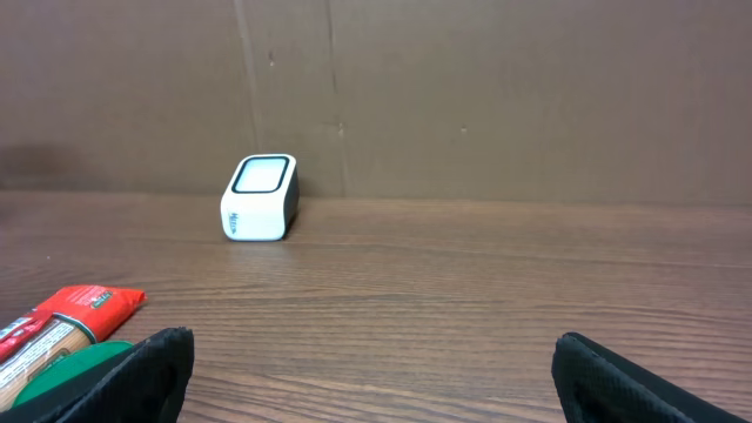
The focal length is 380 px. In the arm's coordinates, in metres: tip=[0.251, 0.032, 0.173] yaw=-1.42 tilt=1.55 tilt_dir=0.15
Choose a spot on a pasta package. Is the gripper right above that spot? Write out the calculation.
Pasta package: pixel (72, 322)
Going straight down, the gripper lands: below the picture
Offset right in the picture ≈ -0.281 m
Offset up in the picture ≈ 0.188 m
Picture right, in the arm's axes = (cos(yaw), sin(yaw)) = (cos(-1.42), sin(-1.42)) = (0.150, -0.989)
Picture up, in the arm's axes = (-sin(yaw), cos(yaw)) = (0.989, 0.150)
Move = offset right × picture right + offset up × picture up = -0.281 × (0.150, -0.989) + 0.188 × (0.989, 0.150) = (0.144, 0.306) m
Target = tip + move = (0.251, 0.032) + (0.144, 0.306) = (0.395, 0.338) m
Distance to move = √(0.144² + 0.306²) = 0.338 m
Lined up (within 0.02 m)? 0.338 ≥ 0.02, so no
